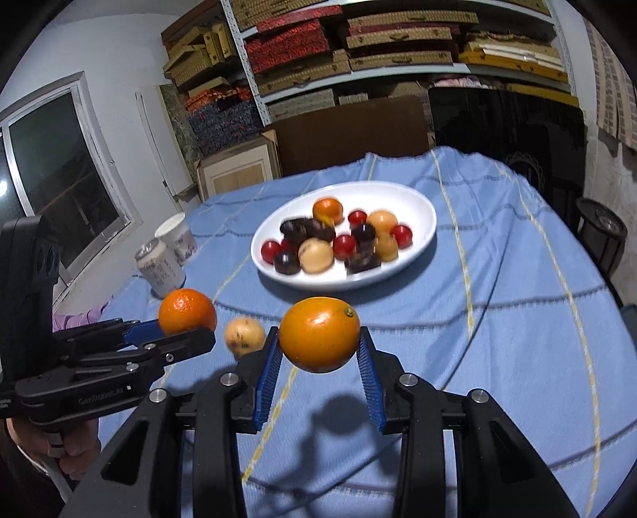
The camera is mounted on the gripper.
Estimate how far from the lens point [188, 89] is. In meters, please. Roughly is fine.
1.21 m.
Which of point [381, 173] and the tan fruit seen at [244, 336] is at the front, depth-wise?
The tan fruit seen at [244, 336].
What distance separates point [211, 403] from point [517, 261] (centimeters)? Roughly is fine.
31 cm.
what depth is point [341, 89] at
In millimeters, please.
1068 mm.
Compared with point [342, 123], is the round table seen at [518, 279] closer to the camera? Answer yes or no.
Yes.
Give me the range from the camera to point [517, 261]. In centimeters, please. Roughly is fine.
22 cm.
